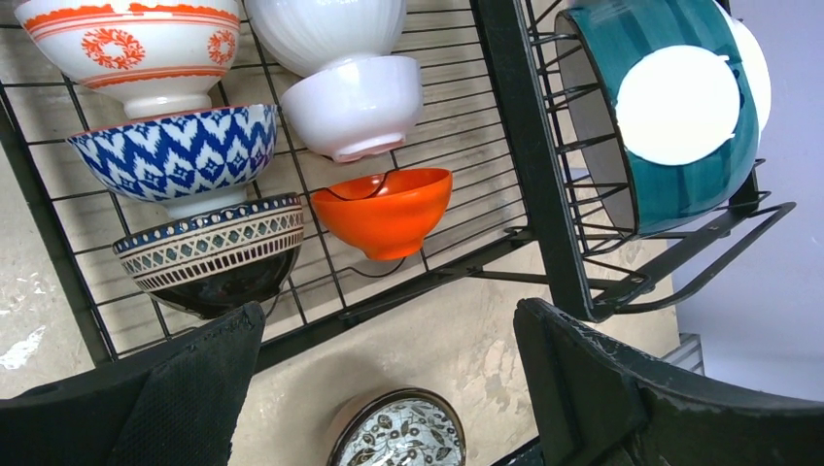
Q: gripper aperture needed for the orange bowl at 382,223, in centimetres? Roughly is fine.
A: 9 cm.
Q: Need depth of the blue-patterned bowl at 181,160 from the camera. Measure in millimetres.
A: 216 mm.
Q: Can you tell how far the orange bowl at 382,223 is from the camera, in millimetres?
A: 292 mm.
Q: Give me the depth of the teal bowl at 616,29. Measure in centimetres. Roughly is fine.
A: 16 cm.
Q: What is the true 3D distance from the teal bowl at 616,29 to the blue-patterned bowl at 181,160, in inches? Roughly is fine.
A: 8 in.
